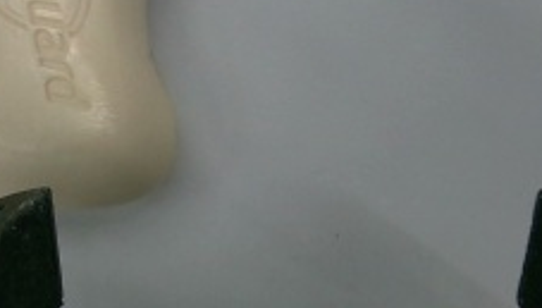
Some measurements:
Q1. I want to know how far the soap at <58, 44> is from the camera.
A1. 0.111 m

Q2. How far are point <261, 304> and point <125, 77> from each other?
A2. 0.068 m

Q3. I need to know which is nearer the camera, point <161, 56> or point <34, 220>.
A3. point <34, 220>

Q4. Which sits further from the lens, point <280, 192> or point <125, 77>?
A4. point <280, 192>

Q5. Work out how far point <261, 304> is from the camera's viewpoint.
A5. 0.137 m

